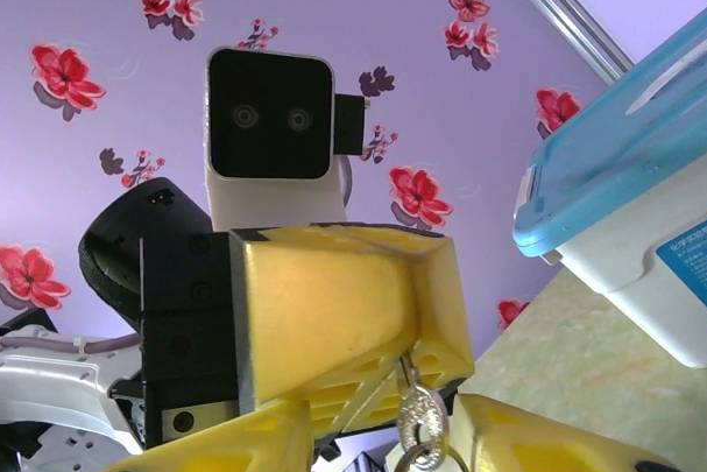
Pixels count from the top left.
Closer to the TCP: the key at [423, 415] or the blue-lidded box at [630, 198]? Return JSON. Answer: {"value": "key"}
